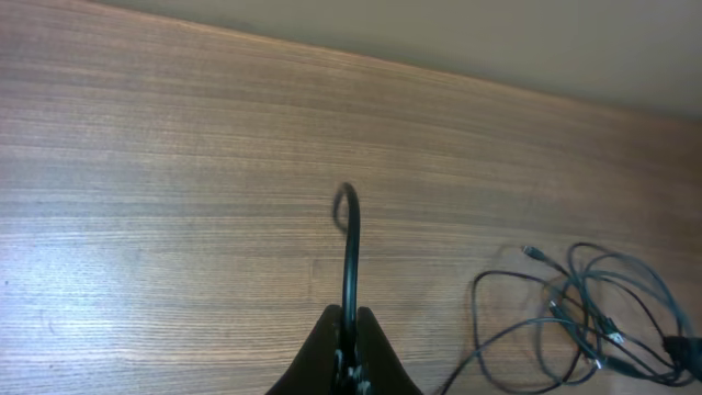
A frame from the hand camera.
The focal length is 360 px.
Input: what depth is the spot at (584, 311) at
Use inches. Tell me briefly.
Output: From the lens, the spot at (584, 311) is about 17.5 in away.
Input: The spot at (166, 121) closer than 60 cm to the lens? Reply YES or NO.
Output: YES
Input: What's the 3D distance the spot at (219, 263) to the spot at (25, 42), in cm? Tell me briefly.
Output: Going straight from the spot at (219, 263) to the spot at (25, 42) covers 31.3 cm.
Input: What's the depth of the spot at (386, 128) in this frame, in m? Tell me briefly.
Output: The spot at (386, 128) appears at a camera distance of 0.457 m.
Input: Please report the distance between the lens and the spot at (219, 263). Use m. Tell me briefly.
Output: Measured from the camera, the spot at (219, 263) is 0.348 m away.
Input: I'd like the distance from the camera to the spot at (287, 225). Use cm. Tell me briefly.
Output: Along the camera's viewing axis, the spot at (287, 225) is 37.9 cm out.
